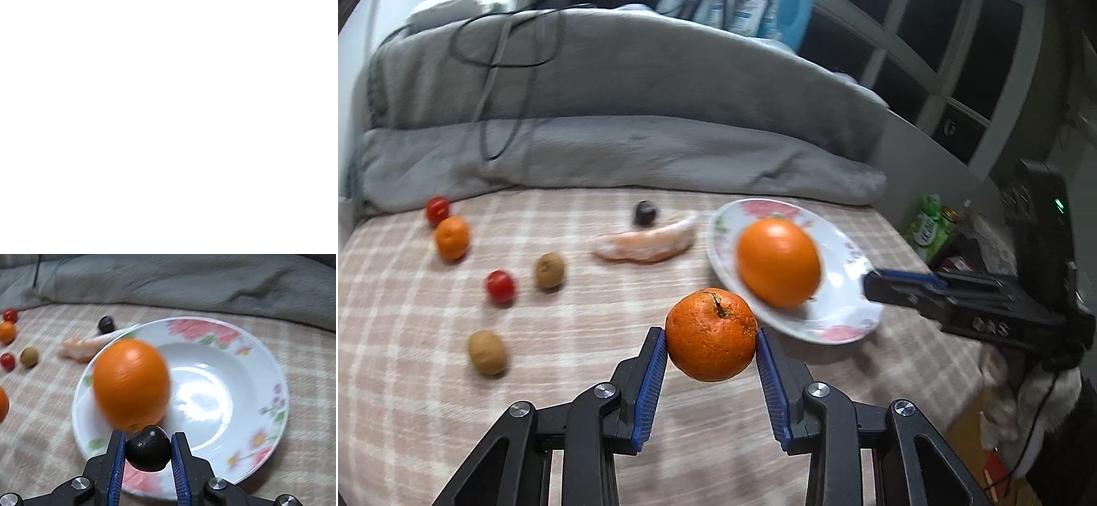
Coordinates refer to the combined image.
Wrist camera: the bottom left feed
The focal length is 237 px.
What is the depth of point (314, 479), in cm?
13.9
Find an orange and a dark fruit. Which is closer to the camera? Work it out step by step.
Orange: at (131, 384), depth ~ 16.0 cm
Dark fruit: at (148, 447), depth ~ 11.1 cm
Comparison: 11.1 < 16.0
Closer to the camera: dark fruit
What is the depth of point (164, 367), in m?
0.178
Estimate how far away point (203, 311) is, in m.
0.296
